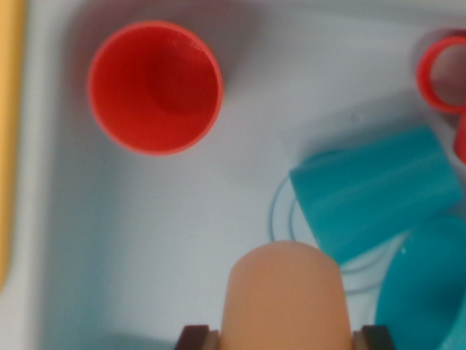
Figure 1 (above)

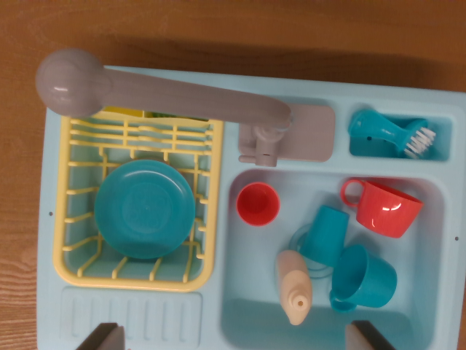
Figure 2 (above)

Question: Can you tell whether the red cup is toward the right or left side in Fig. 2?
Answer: Right

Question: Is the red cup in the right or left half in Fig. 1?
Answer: Left

